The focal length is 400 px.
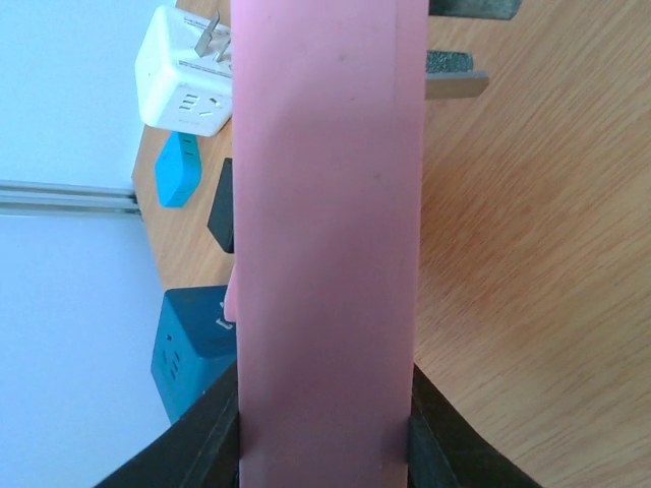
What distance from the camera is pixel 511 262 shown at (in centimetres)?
13.3

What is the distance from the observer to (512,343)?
0.434 feet

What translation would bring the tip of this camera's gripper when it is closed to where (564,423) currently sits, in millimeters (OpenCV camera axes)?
(73, 22, 25)

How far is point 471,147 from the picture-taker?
144 millimetres

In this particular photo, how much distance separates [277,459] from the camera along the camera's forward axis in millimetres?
68

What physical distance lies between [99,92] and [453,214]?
0.44 meters

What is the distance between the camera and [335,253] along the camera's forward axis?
6.2 cm

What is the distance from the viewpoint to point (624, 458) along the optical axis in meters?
0.11

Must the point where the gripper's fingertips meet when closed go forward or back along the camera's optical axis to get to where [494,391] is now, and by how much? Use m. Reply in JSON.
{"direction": "forward", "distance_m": 0.042}

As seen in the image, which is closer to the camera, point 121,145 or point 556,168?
point 556,168

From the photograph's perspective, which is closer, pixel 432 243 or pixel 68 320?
pixel 432 243

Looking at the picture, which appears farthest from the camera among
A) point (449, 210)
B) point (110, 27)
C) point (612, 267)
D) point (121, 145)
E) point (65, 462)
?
point (121, 145)

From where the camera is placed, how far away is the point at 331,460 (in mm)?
67

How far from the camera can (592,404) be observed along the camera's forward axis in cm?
11.4

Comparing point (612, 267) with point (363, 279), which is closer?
point (363, 279)

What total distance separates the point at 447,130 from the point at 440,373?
9.4 centimetres

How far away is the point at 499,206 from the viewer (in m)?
0.14

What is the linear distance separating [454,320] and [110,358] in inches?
14.98

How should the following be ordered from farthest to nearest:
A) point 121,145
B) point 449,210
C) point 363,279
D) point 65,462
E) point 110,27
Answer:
point 121,145 → point 110,27 → point 65,462 → point 449,210 → point 363,279

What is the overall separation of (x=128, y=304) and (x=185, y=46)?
0.32 metres

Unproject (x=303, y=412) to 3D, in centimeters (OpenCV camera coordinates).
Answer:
(-0.3, 2.8, 6.6)

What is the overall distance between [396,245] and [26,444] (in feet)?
1.32

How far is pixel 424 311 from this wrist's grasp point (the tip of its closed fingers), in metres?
0.08

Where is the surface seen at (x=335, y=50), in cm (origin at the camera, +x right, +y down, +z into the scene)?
(0.2, -2.8, 5.9)

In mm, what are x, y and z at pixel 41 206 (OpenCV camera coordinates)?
(-347, -42, 487)

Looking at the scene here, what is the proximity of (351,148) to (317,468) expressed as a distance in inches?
2.11

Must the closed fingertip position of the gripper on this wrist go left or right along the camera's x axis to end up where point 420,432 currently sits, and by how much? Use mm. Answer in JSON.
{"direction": "right", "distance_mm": 17}
